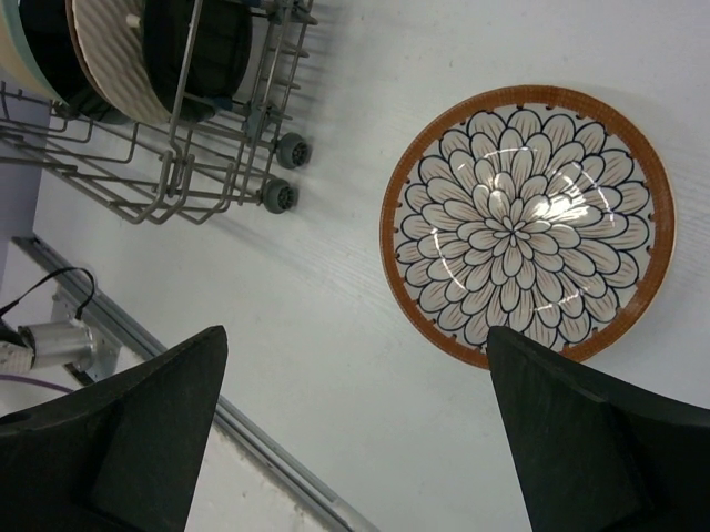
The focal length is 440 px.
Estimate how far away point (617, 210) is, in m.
0.293
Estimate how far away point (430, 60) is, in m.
0.372
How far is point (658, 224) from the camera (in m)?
0.267
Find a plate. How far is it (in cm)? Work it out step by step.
Pixel: (528, 221)
Edge pixels: (381, 236), (673, 213)
Size in pixels = sqrt((673 - 381)^2 + (236 - 213)^2) = 293 px
Real size: about 19.9 cm
Depth = focal length * real size / size in pixels = 440 * 19.9 / 293 = 29.9 cm
